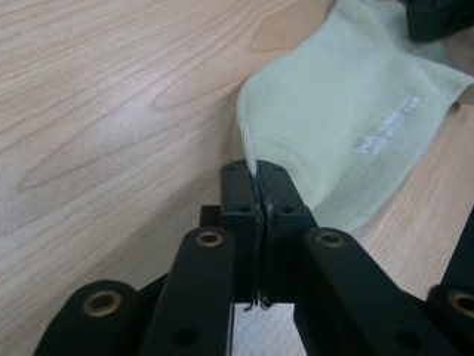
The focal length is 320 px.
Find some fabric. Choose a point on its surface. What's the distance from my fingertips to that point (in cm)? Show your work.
Where the fingertips would meet: pixel (250, 196), depth: about 11.2 cm
Fabric: pixel (344, 107), depth: about 14.1 cm
Forward = object depth - fingertip depth = 14.1 - 11.2 = 2.9 cm
Right of the fingertips: about 4.5 cm
Down from the fingertips: about -3.8 cm
Straight-line distance = sqrt(forward^2 + right^2 + down^2) = sqrt(2.9^2 + 4.5^2 + (-3.8)^2) = 6.6 cm
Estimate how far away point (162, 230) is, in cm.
10.0
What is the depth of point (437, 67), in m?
0.168
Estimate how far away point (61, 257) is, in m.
0.088
